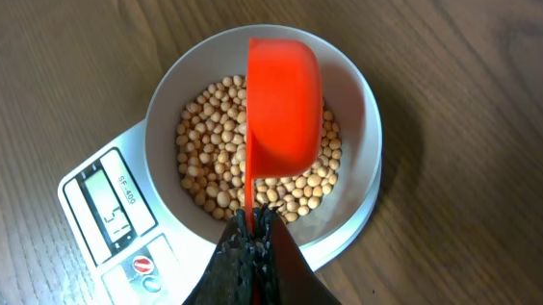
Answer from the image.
Comparing how far the display at column 116, row 221 and the scoop at column 284, row 82 are from the camera, the nearer is the scoop.
